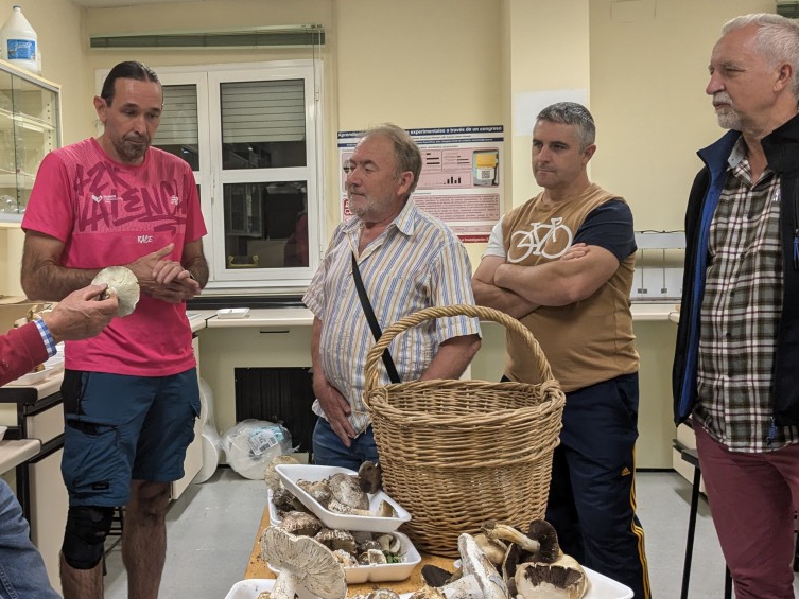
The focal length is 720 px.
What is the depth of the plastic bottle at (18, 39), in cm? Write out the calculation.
Opposite edges: (16, 5), (24, 68)
Real size ≈ 28.5 cm
Apparent size = √((24 − 16)² + (68 − 5)²) = 64 px
Distance from the camera = focal length × real size ÷ apparent size = 720 × 28.5 ÷ 64 = 320.6 cm
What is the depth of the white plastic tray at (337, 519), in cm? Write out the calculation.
Opposite edges: (288, 464), (390, 532)
Real size ≈ 19.6 cm
Apparent size = √((390 − 288)² + (532 − 464)²) = 123 px
Distance from the camera = focal length × real size ÷ apparent size = 720 × 19.6 ÷ 123 = 114.7 cm
